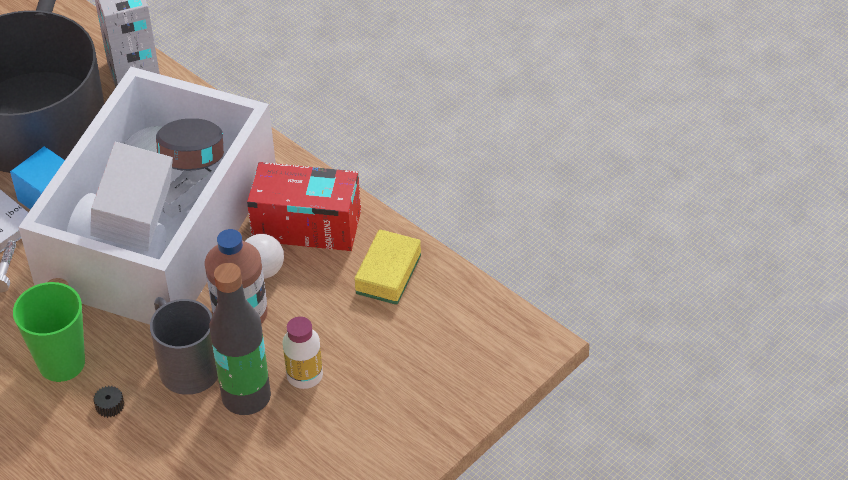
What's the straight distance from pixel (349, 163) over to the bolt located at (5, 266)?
1.17 meters
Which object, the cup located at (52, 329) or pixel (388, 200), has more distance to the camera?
pixel (388, 200)
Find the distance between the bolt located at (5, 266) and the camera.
2.52 meters
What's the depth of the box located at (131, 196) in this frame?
2.41 meters
